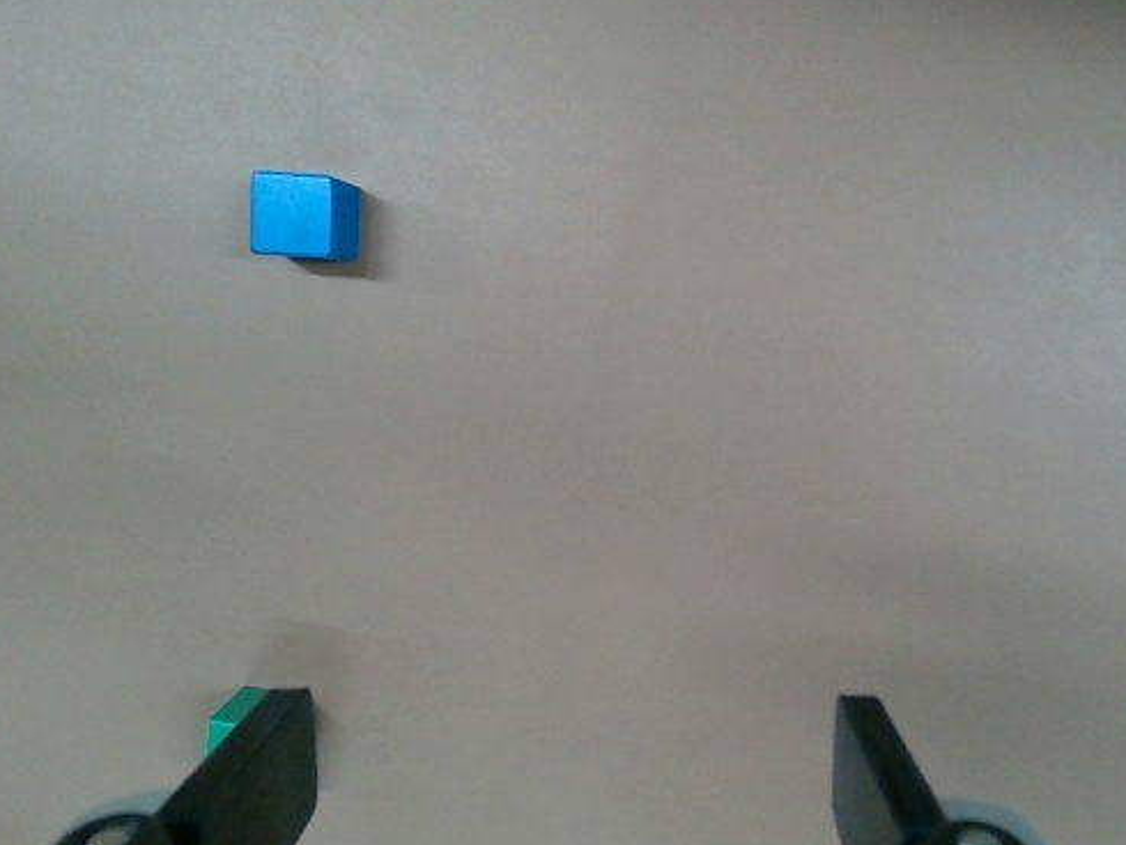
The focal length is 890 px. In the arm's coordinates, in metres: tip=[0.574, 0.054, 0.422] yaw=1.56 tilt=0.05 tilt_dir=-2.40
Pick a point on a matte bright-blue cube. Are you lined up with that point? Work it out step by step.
Matte bright-blue cube: at (302, 212)
Spot straight below the gripper: (641, 432)
Offset right in the image ~ -0.199 m
Offset up in the image ~ 0.140 m
Image right, in the arm's axes = (cos(yaw), sin(yaw)) = (cos(1.56), sin(1.56)) = (0.011, 1.000)
Image up, in the arm's axes = (-sin(yaw), cos(yaw)) = (-1.000, 0.011)
Move = offset right * image right + offset up * image up = -0.199 * (0.011, 1.000) + 0.140 * (-1.000, 0.011) = (-0.142, -0.197) m
Target = tip + move = (0.574, 0.054) + (-0.142, -0.197) = (0.432, -0.143) m
Distance to move = sqrt((-0.142)**2 + (-0.197)**2) = 0.243 m
Lined up (within 0.02 m)? 0.243 >= 0.02, so no
